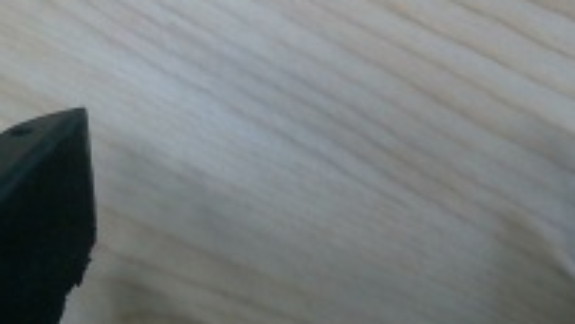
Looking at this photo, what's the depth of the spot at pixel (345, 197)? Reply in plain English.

Its depth is about 11.5cm.

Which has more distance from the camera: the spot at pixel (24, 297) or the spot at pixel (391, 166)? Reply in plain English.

The spot at pixel (391, 166) is more distant.

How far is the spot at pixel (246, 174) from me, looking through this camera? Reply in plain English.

Approximately 11.7cm.

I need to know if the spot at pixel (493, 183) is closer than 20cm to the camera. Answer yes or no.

Yes.

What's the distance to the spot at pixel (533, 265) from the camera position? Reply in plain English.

It's about 11.0cm away.

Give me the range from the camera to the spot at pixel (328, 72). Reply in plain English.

Looks like 12.6cm.

